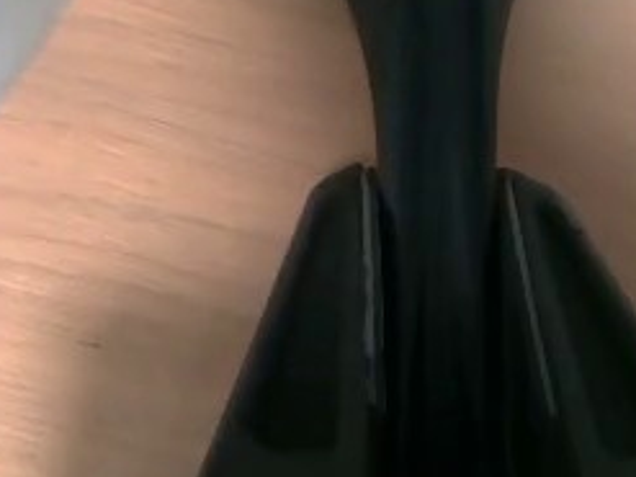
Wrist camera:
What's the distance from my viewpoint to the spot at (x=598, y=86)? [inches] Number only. 6.1
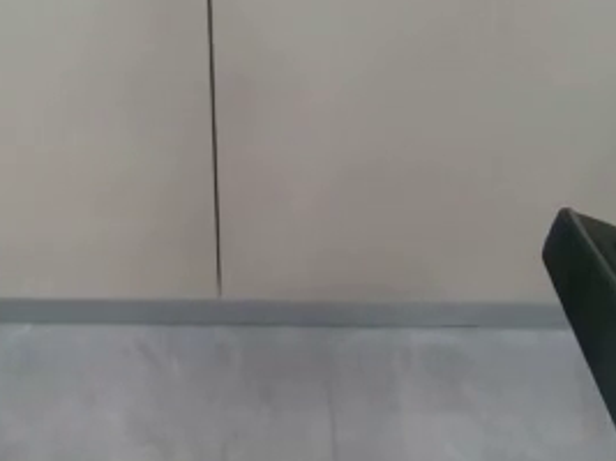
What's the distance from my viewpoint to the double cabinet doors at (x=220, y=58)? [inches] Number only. 22.1
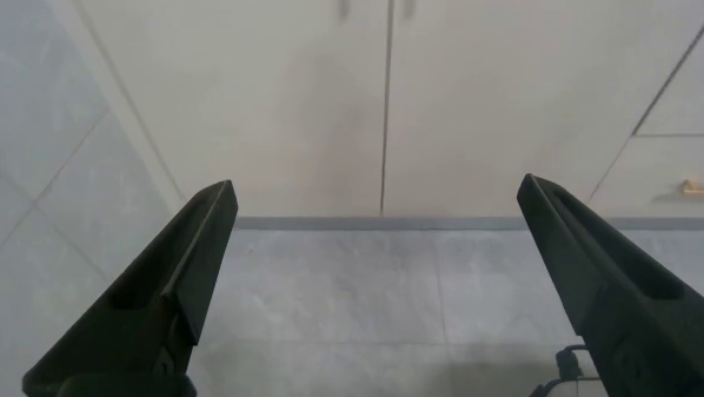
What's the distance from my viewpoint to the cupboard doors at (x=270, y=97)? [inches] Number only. 22.2
